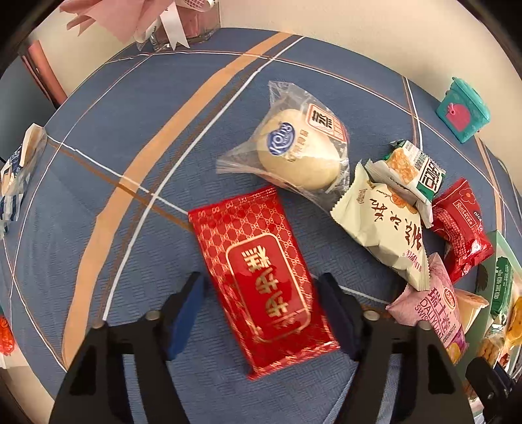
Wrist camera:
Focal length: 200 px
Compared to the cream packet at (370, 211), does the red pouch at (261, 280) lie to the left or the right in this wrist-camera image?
left
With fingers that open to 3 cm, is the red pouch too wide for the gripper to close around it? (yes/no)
yes
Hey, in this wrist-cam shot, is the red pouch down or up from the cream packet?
down
